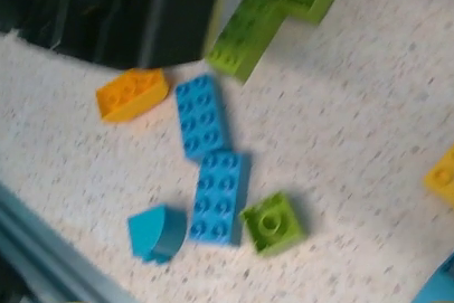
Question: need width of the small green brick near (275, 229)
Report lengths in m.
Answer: 0.032

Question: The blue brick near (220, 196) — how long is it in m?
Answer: 0.063

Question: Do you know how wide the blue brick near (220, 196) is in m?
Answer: 0.035

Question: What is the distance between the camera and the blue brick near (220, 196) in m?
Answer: 0.300

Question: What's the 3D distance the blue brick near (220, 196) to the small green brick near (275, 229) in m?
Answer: 0.048

